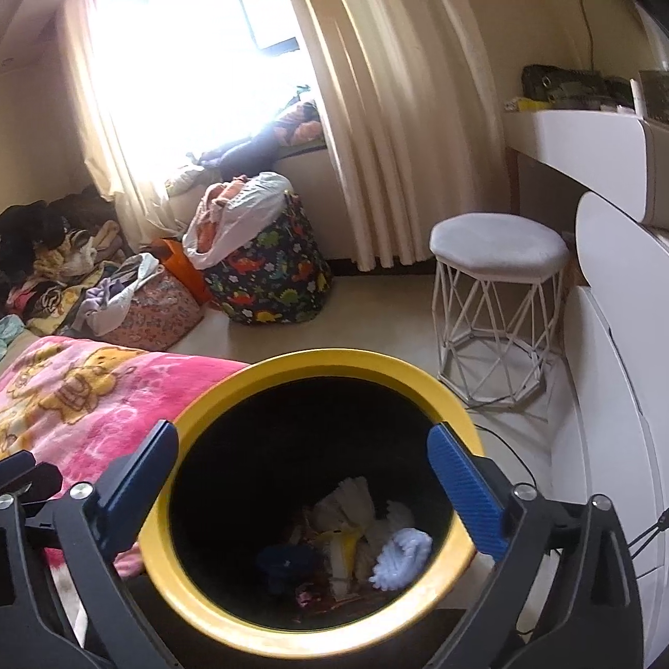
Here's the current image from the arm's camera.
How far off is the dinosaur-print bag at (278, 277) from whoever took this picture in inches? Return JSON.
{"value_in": 47.5}

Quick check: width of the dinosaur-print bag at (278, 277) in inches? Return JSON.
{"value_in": 19.9}

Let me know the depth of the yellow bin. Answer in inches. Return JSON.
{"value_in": 13.1}

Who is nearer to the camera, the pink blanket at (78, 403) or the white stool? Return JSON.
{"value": "pink blanket"}

